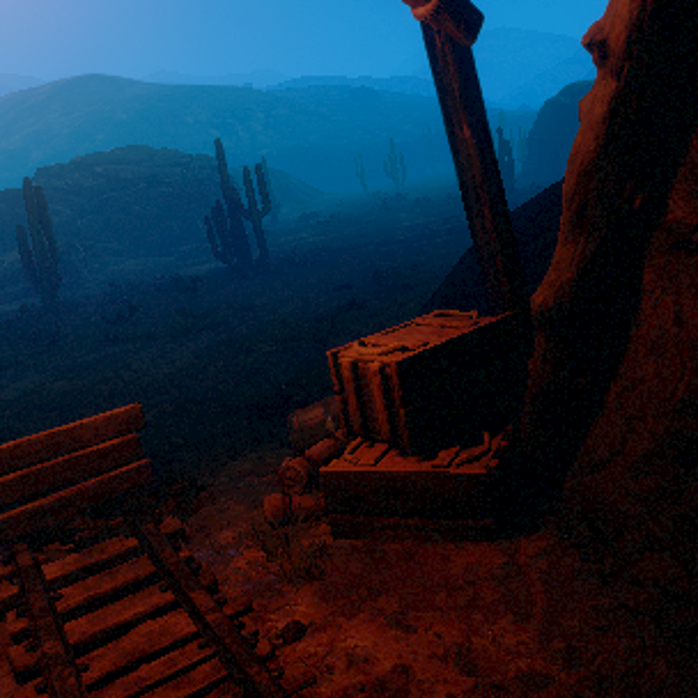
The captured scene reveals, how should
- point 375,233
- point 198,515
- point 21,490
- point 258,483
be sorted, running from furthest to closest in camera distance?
point 375,233 → point 258,483 → point 198,515 → point 21,490

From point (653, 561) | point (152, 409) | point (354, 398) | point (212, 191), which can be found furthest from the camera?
point (212, 191)

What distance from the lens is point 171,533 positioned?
16.8 feet

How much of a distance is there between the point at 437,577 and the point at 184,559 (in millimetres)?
1661

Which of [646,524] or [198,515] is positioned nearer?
[646,524]

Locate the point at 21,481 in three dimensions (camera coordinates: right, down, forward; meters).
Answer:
(-2.12, 0.86, 5.03)

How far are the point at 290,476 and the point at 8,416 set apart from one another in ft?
22.5

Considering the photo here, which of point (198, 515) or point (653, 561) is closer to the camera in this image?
point (653, 561)

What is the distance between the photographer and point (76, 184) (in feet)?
108

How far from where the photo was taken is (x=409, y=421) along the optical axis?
4.35 m

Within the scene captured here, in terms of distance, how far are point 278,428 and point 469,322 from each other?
376 cm

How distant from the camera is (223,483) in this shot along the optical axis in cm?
655

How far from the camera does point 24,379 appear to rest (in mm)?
13014

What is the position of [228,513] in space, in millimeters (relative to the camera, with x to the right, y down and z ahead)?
(-885, 1224, 5657)

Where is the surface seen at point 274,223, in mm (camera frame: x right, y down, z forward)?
(-3798, -6571, 38530)

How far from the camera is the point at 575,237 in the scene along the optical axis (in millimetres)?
3785

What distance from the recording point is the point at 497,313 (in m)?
5.04

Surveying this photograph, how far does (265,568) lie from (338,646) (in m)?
0.93

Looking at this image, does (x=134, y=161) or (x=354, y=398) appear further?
(x=134, y=161)

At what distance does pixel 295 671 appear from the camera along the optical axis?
3.50 m

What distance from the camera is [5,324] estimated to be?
17572mm

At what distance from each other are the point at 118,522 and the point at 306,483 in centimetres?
142

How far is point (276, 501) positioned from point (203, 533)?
650 mm
